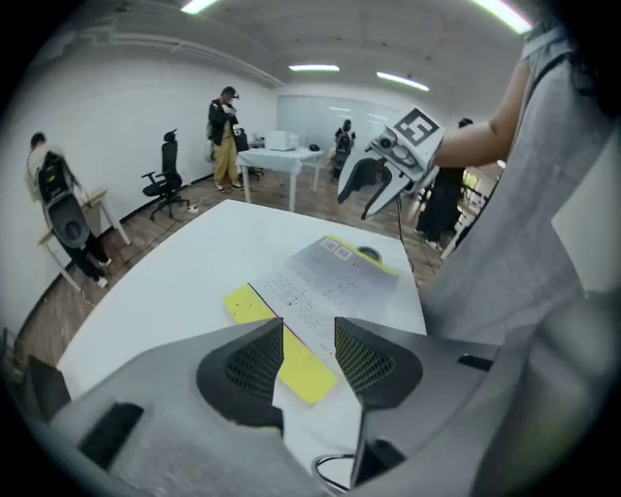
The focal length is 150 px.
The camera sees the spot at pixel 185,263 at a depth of 24 centimetres.
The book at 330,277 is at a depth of 26 centimetres.
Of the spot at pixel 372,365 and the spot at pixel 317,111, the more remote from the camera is the spot at pixel 317,111.
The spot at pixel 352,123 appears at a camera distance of 357 centimetres.
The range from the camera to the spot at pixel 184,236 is 30 centimetres.
